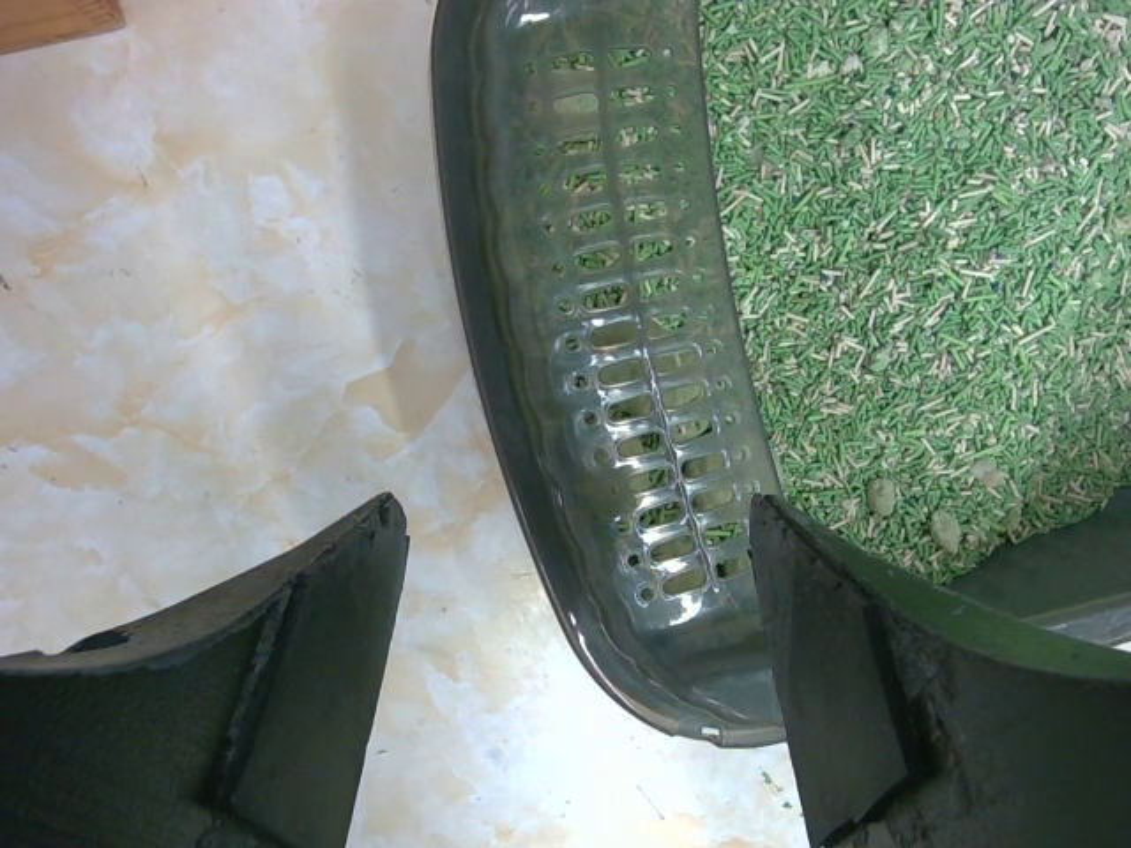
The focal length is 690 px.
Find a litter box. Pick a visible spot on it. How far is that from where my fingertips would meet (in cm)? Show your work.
Where the fingertips would meet: at (578, 514), depth: about 14.9 cm
Litter box: at (619, 352), depth: about 18.2 cm
Ahead = object depth - fingertip depth = 18.2 - 14.9 = 3.3 cm
Right of the fingertips: about 1.1 cm
Down from the fingertips: about -3.8 cm
Straight-line distance = sqrt(ahead^2 + right^2 + down^2) = sqrt(3.3^2 + 1.1^2 + (-3.8)^2) = 5.2 cm
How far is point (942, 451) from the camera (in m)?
0.26
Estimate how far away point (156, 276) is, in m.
0.23
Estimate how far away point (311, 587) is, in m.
0.10
